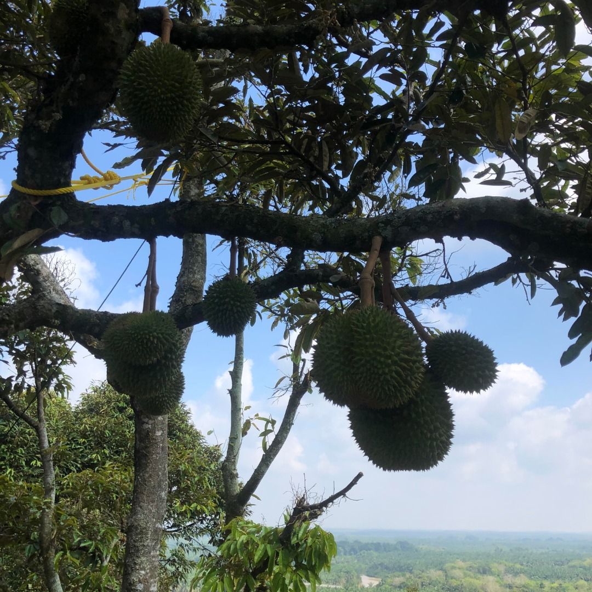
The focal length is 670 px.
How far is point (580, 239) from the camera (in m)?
0.952
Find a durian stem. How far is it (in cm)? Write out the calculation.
Pixel: (151, 280)
Opposite edges: (148, 311), (153, 238)
Span in the image = sqrt((153 - 148)^2 + (311 - 238)^2) = 73 px
True span: about 12.9 cm
Depth = focal length * true span / span in the image = 670 * 12.9 / 73 = 118.4 cm
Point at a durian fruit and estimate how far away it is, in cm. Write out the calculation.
Pixel: (368, 359)
Opposite edges: (313, 353), (423, 366)
Span in the image = sqrt((423 - 313)^2 + (366 - 353)^2) = 111 px
True span: about 16.1 cm
Depth = focal length * true span / span in the image = 670 * 16.1 / 111 = 97.2 cm
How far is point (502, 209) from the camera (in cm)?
98.4
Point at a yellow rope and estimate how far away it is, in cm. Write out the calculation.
Pixel: (79, 185)
Opposite edges: (17, 191), (143, 175)
Span in the image = sqrt((143 - 17)^2 + (191 - 175)^2) = 127 px
True span: about 26.5 cm
Depth = focal length * true span / span in the image = 670 * 26.5 / 127 = 139.8 cm
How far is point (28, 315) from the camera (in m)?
1.360
